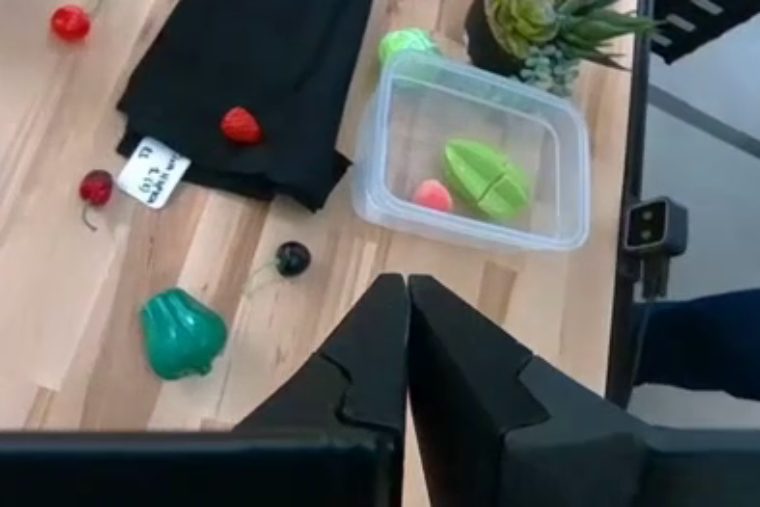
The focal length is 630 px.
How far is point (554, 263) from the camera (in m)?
0.546
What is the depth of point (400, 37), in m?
0.510
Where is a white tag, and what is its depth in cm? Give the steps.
Position in the image: (155, 166)
Opposite edges: (137, 199), (167, 148)
Size in pixels = √((167 − 137)² + (199 − 148)²) = 59 px
True size ≈ 4.2 cm
Depth = focal length × true size ÷ size in pixels = 630 × 4.2 ÷ 59 = 44.8 cm
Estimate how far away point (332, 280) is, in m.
0.465
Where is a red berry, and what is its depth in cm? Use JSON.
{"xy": [242, 128], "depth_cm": 44.9}
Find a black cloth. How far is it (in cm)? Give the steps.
Position in the image: (253, 49)
Opposite edges: (168, 18), (342, 106)
Size in pixels = √((342 − 168)² + (106 − 18)²) = 195 px
True size ≈ 14.7 cm
Depth = focal length × true size ÷ size in pixels = 630 × 14.7 ÷ 195 = 47.5 cm
